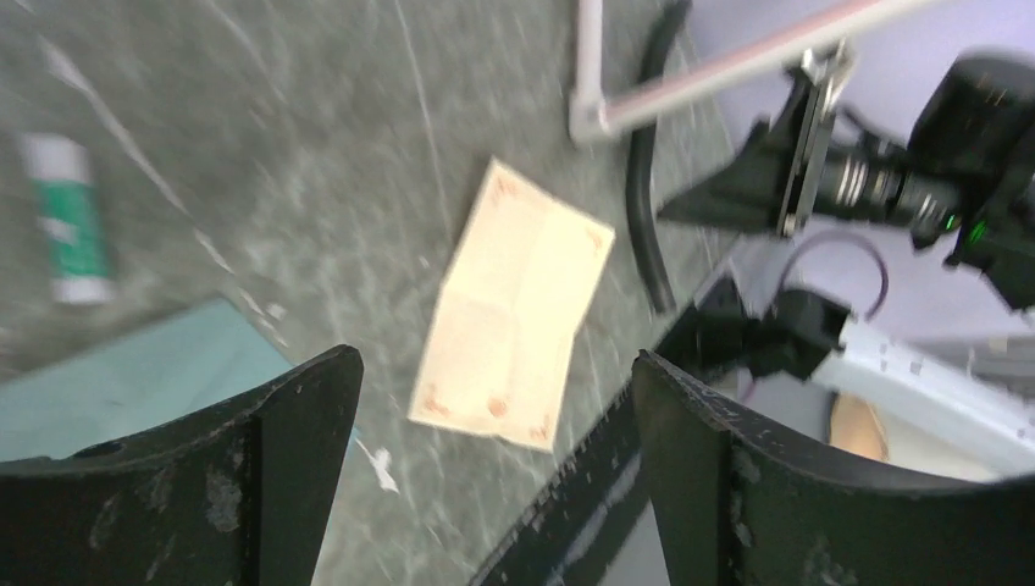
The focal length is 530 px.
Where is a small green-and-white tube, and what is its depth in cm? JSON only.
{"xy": [66, 220], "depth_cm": 25.5}
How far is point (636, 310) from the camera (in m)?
0.56
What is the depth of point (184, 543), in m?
0.07
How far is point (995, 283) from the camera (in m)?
0.35
